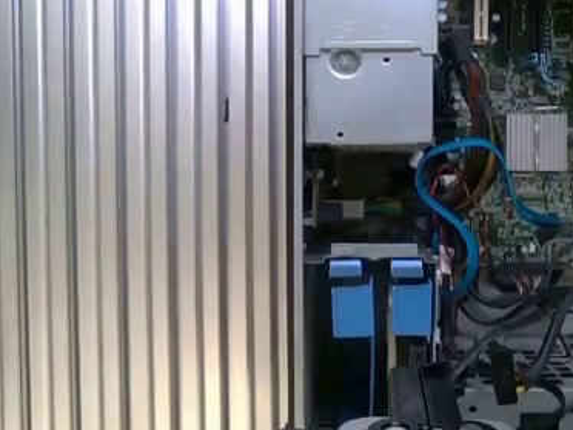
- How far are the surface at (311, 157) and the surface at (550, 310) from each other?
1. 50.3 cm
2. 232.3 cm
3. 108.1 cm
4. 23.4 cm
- 4. 23.4 cm
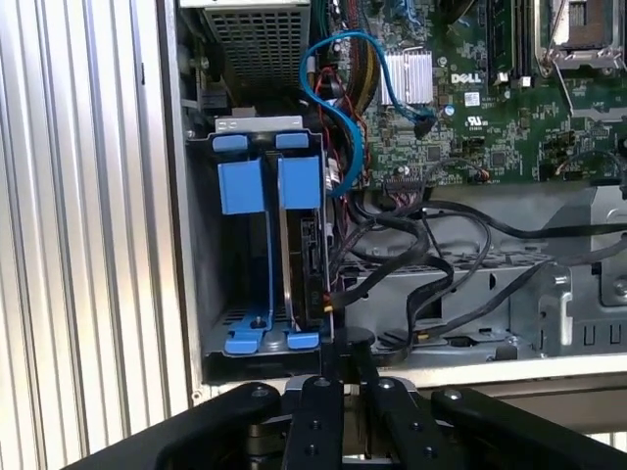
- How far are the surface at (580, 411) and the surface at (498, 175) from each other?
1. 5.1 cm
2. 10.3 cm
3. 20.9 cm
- 3. 20.9 cm
